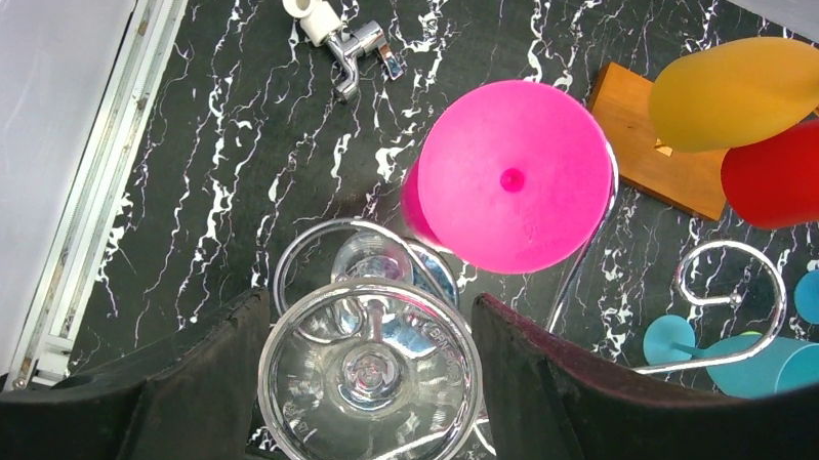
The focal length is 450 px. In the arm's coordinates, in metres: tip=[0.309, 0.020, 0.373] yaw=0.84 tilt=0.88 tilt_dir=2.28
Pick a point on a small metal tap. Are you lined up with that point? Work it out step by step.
Small metal tap: at (367, 40)
Spot straight below the gripper: (369, 299)
Error right in the image ≈ 0.045 m
Error up in the image ≈ 0.239 m
Image right, in the arm's axes = (cos(yaw), sin(yaw)) = (cos(0.84), sin(0.84)) = (0.667, 0.745)
Image up, in the arm's axes = (-sin(yaw), cos(yaw)) = (-0.745, 0.667)
Move = error right × image right + error up × image up = 0.045 × (0.667, 0.745) + 0.239 × (-0.745, 0.667) = (-0.148, 0.193) m
Goal = tip + move = (0.309, 0.020) + (-0.148, 0.193) = (0.161, 0.213) m
Length of the move = √((-0.148)² + 0.193²) = 0.243 m
Lined up (within 0.02 m)? 0.243 ≥ 0.02, so no
